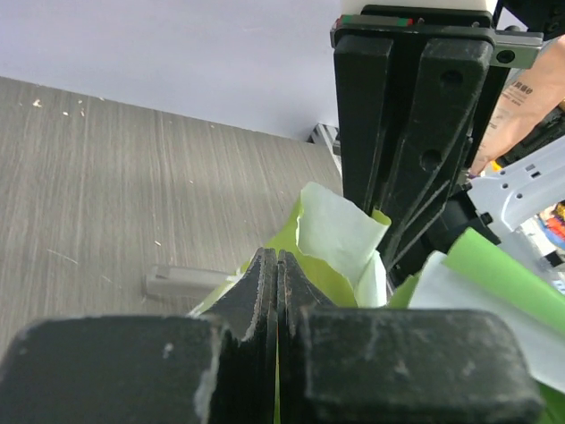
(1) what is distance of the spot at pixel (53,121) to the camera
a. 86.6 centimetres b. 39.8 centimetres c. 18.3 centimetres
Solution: b.
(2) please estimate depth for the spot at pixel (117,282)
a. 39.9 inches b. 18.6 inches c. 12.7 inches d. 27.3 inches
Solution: c.
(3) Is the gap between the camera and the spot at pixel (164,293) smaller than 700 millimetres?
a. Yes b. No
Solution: a.
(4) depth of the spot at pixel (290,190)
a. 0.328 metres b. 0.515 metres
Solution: b.
